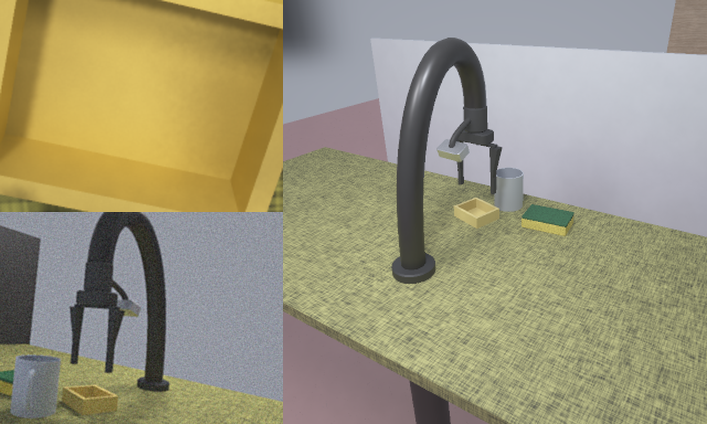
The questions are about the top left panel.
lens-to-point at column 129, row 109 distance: 207 mm
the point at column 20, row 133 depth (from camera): 211 mm
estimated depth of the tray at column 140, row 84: 203 mm
